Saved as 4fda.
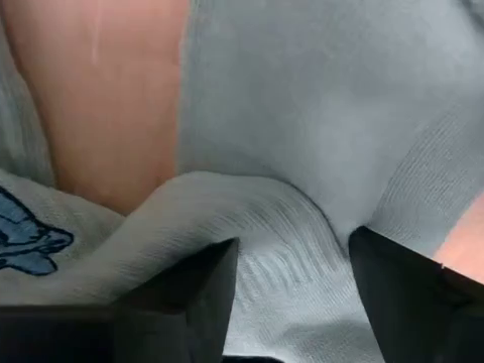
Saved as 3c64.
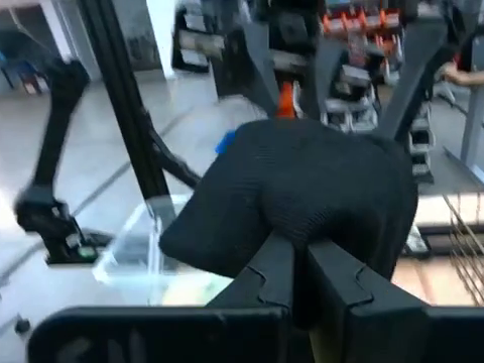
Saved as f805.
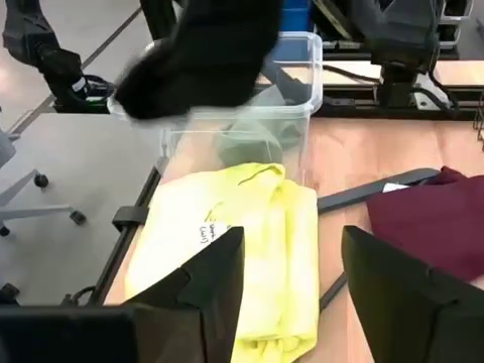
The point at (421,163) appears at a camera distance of 460 millimetres.
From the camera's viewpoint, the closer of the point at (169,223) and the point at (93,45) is the point at (169,223).
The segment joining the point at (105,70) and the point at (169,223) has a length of 2654 millimetres.
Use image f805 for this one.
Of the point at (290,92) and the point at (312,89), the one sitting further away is the point at (290,92).
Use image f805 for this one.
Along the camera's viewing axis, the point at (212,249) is 85 millimetres out.
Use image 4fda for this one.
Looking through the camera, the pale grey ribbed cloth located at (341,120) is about 90 millimetres away.
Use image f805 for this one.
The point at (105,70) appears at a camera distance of 2666 millimetres.
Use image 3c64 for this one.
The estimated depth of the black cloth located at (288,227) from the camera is 93 millimetres.
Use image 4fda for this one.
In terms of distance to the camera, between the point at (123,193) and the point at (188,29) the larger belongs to the point at (123,193).
